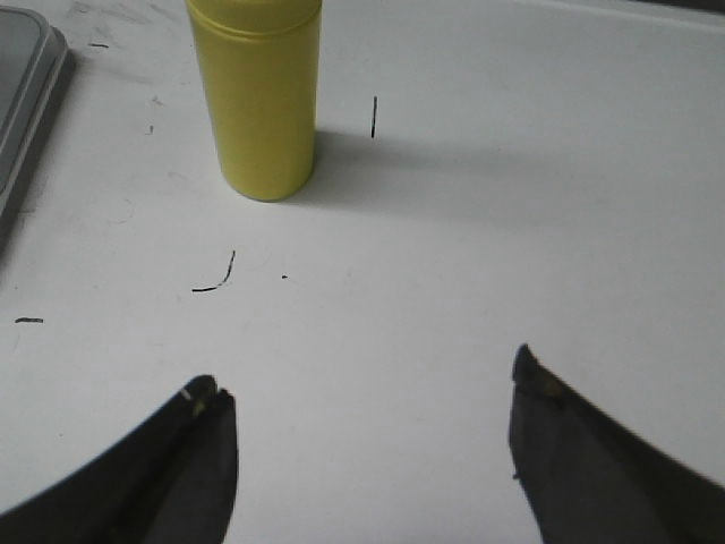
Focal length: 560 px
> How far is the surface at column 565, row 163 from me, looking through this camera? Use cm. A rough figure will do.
About 42 centimetres from the camera.
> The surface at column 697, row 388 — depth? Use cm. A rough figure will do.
35 centimetres, roughly.
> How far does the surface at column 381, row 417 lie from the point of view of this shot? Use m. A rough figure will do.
Its depth is about 0.32 metres.
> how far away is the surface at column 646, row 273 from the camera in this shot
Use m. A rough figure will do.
Roughly 0.38 metres from the viewpoint.
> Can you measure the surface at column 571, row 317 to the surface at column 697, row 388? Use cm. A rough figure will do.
9 centimetres
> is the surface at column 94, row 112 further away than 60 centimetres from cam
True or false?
False
